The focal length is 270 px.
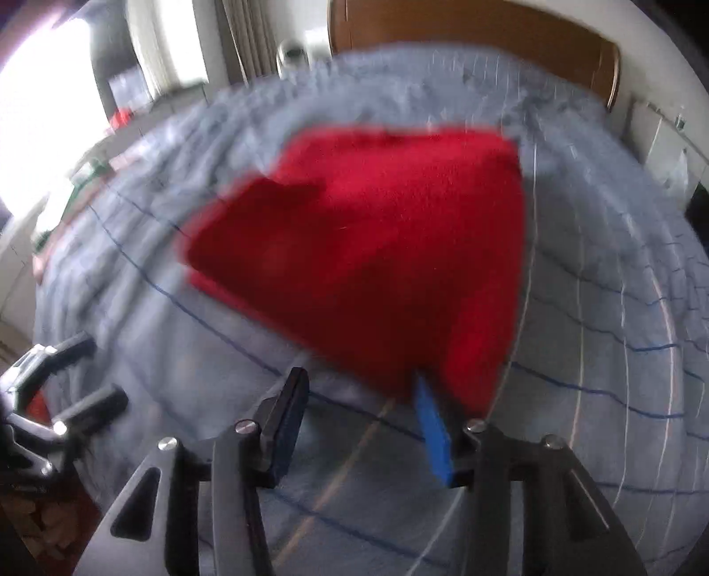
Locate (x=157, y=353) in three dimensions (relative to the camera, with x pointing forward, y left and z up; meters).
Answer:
(0.141, 0.131, -0.032)

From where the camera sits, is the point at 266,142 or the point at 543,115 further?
the point at 543,115

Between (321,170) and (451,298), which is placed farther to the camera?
(321,170)

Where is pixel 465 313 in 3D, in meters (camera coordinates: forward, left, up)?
(0.123, -0.051, -0.004)

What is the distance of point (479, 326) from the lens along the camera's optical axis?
0.397ft

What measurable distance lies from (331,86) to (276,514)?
915 millimetres

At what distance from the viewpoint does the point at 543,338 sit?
13.6 centimetres

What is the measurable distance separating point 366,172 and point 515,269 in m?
0.121

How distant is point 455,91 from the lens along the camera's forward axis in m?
0.579

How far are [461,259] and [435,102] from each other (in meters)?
0.531

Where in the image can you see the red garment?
[377,247]

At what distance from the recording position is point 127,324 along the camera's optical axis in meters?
0.157

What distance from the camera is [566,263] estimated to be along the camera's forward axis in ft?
0.554

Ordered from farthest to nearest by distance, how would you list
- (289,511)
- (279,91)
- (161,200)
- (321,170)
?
1. (279,91)
2. (161,200)
3. (321,170)
4. (289,511)

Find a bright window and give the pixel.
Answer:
[48,102]

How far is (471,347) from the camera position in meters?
0.118

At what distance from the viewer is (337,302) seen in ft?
0.407

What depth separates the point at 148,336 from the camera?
0.149 m
